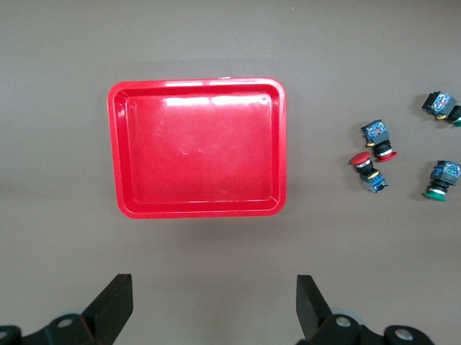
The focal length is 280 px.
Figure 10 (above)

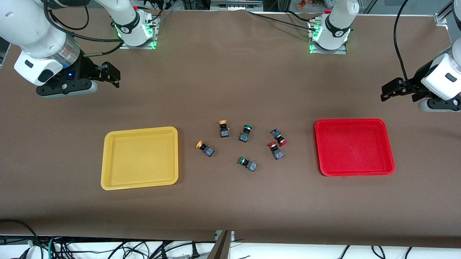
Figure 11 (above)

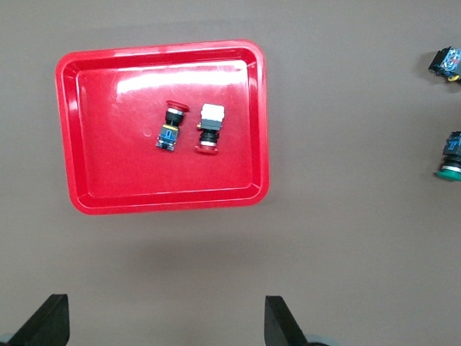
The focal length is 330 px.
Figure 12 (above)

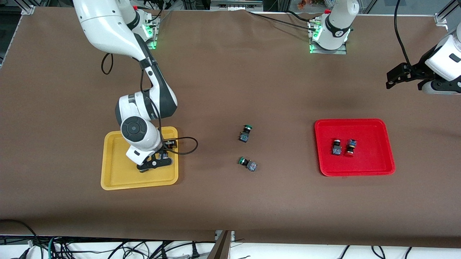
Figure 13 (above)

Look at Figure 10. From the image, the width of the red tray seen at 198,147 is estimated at 13 inches.
